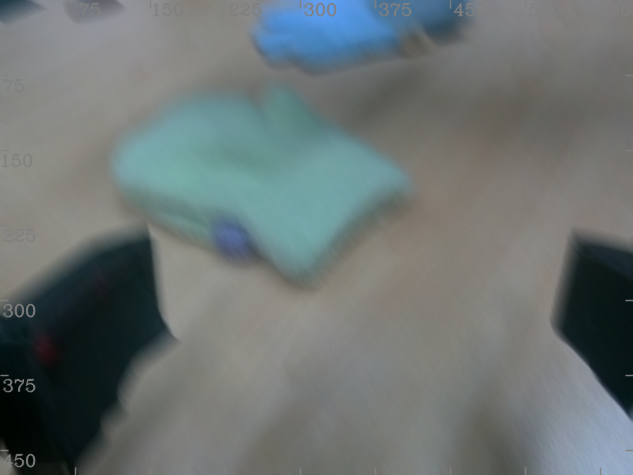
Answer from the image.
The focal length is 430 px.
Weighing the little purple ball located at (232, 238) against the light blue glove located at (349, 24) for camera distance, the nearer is the little purple ball.
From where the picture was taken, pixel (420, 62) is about 24.5 centimeters away.
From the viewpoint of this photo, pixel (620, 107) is 19.2 centimeters away.
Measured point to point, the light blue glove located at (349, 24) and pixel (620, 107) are 15.8 centimeters apart.
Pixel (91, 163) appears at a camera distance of 21.9 centimeters.
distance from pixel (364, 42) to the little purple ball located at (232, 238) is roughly 16.6 centimeters
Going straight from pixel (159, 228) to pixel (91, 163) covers 7.2 centimeters.
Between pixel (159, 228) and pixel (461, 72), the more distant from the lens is pixel (461, 72).
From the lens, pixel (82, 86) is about 28.5 centimeters away.
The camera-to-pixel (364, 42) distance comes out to 25.6 centimeters.
